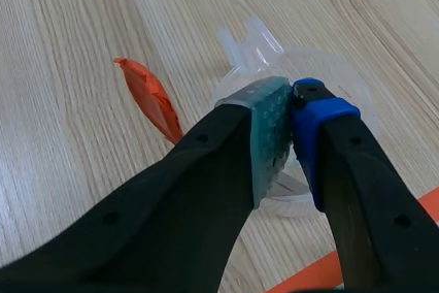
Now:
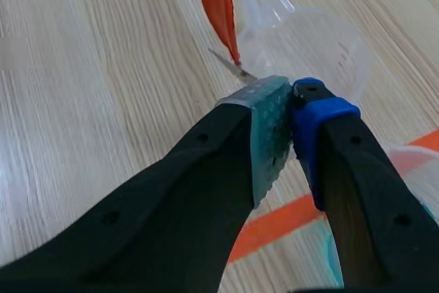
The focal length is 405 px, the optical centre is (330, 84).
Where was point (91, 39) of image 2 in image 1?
[48, 83]
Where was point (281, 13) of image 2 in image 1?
[268, 55]
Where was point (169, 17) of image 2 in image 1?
[140, 51]
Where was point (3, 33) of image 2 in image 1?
out of view
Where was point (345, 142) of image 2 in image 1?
on the gripper
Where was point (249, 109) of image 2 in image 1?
on the gripper
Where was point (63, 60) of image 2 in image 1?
[14, 111]
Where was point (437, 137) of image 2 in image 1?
out of view
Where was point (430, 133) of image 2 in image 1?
out of view
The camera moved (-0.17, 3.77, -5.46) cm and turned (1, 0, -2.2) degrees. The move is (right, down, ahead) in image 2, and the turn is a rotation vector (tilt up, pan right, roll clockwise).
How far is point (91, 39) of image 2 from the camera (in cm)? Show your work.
Same point in image 1: (48, 83)
Lens distortion: too large to triangulate
Depth ≈ 36.5 cm
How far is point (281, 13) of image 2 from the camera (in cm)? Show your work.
Same point in image 1: (268, 55)
Lens distortion: small
With the camera's turn undone = (268, 55) rotated by (-1, 0, 2.2) degrees = (269, 60)
Shift in y = 60 - 13 = 47 px
Pixels from centre = 60 - 84 = -24 px
Depth = (focal length × move down - pixels from centre × move ahead) / shift = (405 × 3.77 - (-24) × (-5.46)) / 47 = (1526.85 - 131.04) / 47 = 1395.81 / 47 = 29.7 cm
